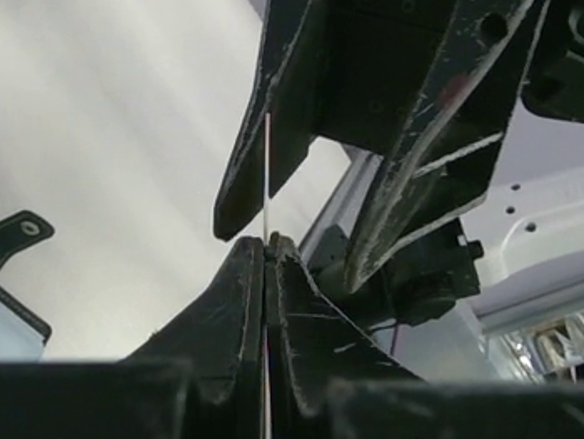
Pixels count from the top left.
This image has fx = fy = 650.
Give me the range from the camera to point (463, 126).
A) 0.203 m
B) 0.315 m
C) 0.488 m
A
What's nearer the camera in this picture, point (422, 222) or point (100, 296)?
A) point (422, 222)
B) point (100, 296)
A
Work out whether point (252, 186) or point (4, 156) is the more distant one.
A) point (4, 156)
B) point (252, 186)
A
Let me know the depth of point (386, 34).
A) 0.124 m
B) 0.377 m
C) 0.216 m
C
What's the depth of point (464, 15) in this frame?
A) 0.579 m
B) 1.041 m
C) 0.322 m
D) 0.179 m
D
